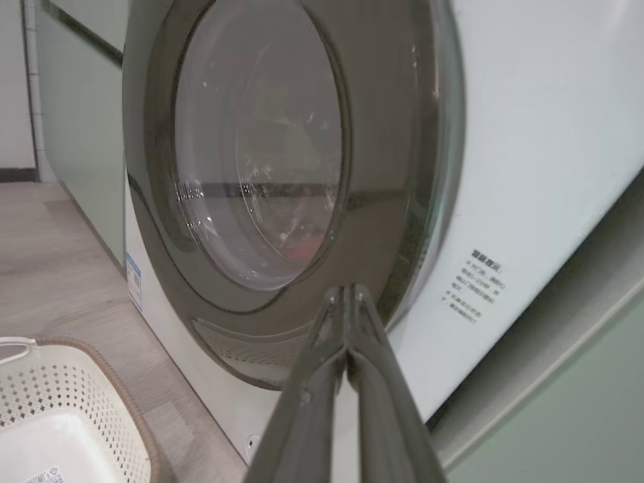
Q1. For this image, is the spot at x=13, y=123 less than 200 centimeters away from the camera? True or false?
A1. true

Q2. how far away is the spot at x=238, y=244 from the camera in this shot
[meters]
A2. 0.458 meters

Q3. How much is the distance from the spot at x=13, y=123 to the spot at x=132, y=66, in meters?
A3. 0.832 meters

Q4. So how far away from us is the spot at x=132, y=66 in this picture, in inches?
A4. 17.1 inches

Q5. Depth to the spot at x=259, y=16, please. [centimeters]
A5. 33.1 centimeters

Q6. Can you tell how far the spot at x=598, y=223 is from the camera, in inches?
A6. 7.5 inches

